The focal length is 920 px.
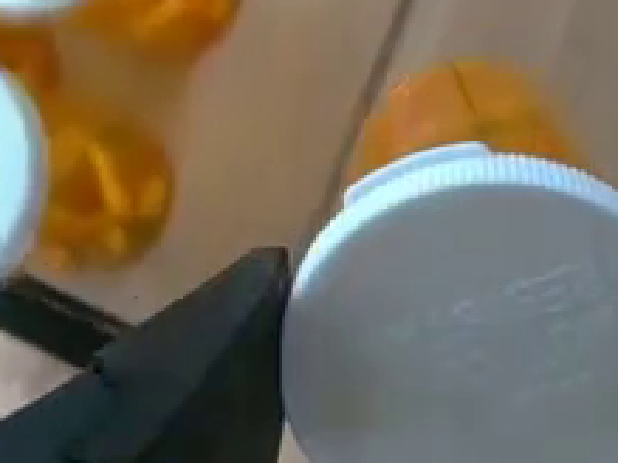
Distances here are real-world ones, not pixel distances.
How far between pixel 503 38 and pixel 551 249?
0.283 metres

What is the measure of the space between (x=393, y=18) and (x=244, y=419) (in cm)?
31.0

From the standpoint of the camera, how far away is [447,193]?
0.305 ft

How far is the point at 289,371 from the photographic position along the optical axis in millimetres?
100

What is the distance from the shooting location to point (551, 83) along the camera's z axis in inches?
13.87

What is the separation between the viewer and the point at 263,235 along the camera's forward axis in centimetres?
39.3

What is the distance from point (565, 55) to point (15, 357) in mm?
270

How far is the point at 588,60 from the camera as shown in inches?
13.71

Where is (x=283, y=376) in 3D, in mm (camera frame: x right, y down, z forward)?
(-2, 15, 98)

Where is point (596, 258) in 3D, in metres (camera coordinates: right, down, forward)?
(0.030, 0.003, 0.092)

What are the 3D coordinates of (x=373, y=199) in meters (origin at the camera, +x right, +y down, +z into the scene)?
(0.007, -0.004, 0.096)

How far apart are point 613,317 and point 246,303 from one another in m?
0.038

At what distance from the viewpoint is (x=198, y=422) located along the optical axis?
0.239ft

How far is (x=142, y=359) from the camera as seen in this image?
3.06 inches

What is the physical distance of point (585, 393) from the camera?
9.7 cm

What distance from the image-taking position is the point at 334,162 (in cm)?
38.2

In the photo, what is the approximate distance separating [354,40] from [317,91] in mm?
26
